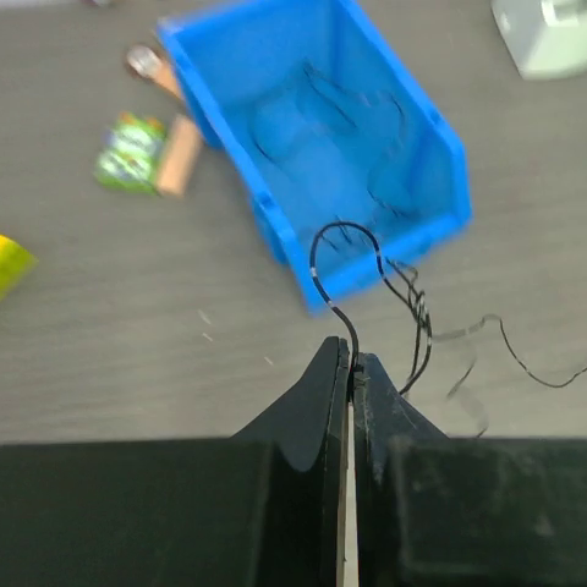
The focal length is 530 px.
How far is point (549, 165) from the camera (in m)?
0.517
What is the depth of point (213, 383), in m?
0.435
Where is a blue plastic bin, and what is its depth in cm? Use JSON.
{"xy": [310, 103], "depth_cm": 52.0}
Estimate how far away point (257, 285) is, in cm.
46.4
